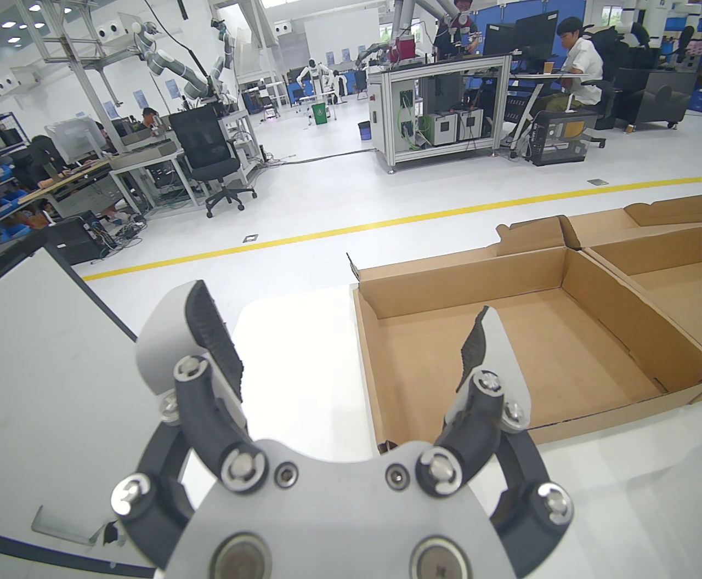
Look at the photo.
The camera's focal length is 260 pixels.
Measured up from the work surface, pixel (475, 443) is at 0.23 m.
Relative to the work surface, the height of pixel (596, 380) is 0.00 m.
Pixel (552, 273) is 0.02 m above the work surface.
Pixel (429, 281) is 0.04 m above the work surface.
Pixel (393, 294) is 0.03 m above the work surface.
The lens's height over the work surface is 0.31 m.
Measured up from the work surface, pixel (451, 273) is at 0.05 m.
